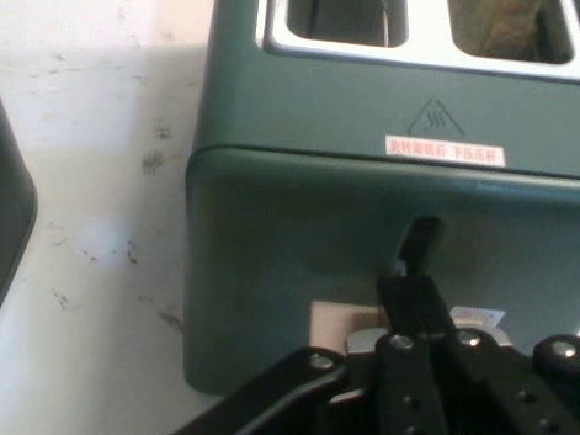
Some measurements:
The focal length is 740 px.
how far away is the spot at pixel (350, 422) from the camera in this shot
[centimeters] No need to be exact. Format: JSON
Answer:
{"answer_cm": 14}
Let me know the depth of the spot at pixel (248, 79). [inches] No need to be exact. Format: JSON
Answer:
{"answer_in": 8}
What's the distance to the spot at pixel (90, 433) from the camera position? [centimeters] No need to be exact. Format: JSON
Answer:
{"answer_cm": 30}
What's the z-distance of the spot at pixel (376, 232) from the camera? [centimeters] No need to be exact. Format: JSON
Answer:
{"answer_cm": 20}
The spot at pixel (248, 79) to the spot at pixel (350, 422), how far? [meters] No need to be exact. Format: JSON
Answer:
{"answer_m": 0.10}
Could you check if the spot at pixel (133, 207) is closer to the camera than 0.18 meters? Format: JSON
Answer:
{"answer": false}
